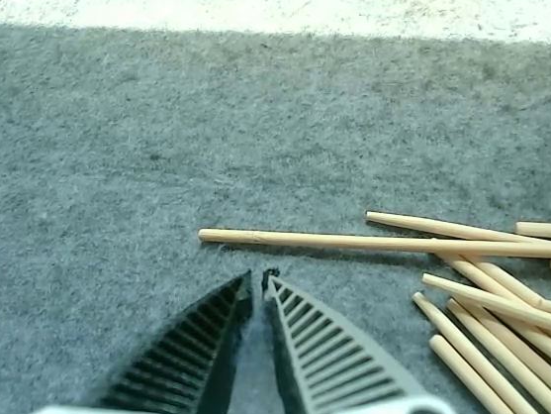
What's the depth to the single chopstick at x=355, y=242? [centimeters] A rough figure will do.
18
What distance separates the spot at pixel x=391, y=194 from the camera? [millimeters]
201
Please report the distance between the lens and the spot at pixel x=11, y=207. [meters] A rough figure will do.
0.23
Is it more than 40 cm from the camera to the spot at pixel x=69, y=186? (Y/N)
N
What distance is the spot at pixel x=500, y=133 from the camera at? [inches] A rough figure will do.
8
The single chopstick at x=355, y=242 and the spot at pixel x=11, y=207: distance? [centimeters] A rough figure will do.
18
